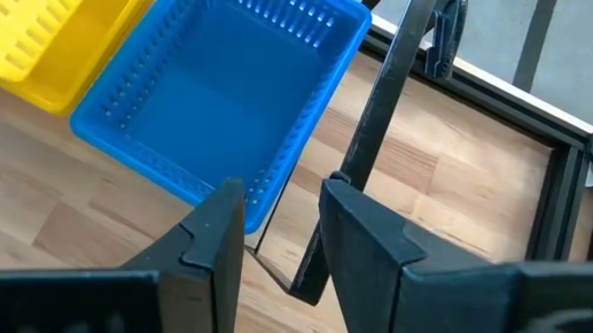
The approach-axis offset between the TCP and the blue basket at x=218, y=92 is 18 cm.
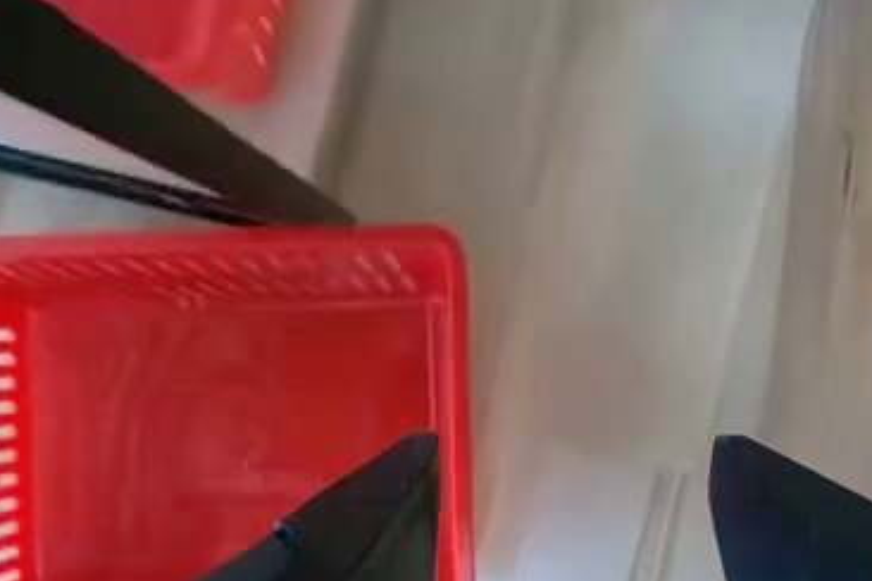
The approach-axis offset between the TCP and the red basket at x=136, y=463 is 10 cm.
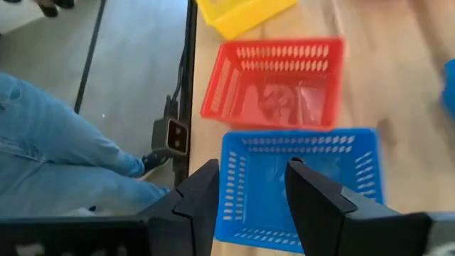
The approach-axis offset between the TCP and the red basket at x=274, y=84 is 23 cm.
